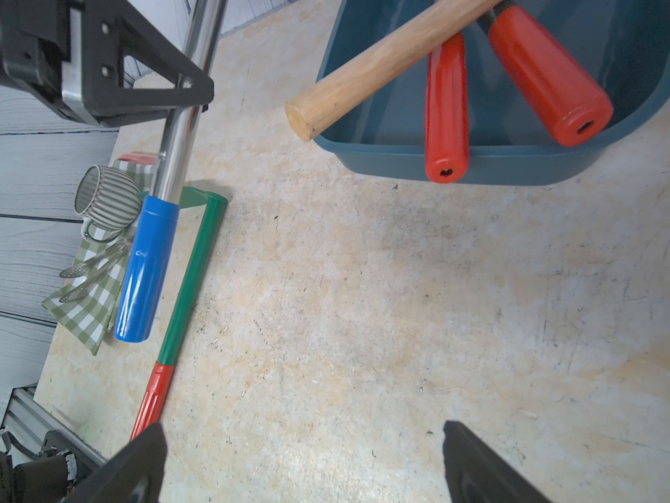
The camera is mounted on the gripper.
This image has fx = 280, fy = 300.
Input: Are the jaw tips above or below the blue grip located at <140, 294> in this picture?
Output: Below
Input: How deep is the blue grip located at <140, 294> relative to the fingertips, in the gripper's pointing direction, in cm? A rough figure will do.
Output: About 11 cm
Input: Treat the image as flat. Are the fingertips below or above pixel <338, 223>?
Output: Below
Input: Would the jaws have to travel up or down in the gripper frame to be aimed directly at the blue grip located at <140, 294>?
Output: Down
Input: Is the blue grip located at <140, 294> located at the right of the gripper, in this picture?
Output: Nope
